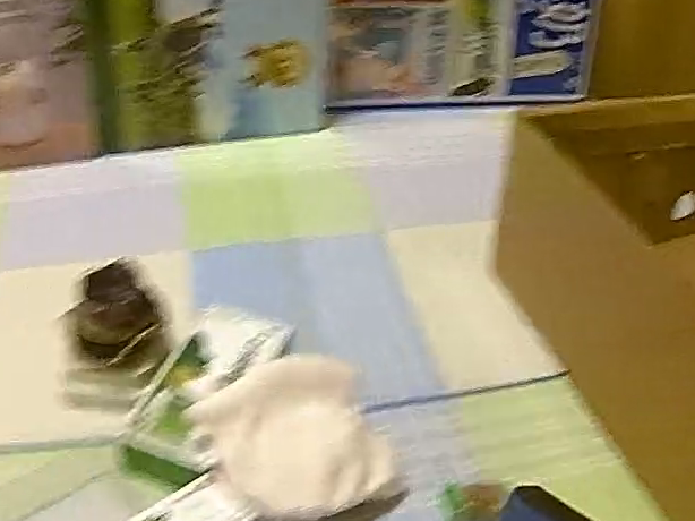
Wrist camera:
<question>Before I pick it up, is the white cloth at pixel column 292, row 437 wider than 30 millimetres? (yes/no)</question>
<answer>Yes</answer>
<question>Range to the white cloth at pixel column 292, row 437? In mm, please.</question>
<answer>407 millimetres</answer>
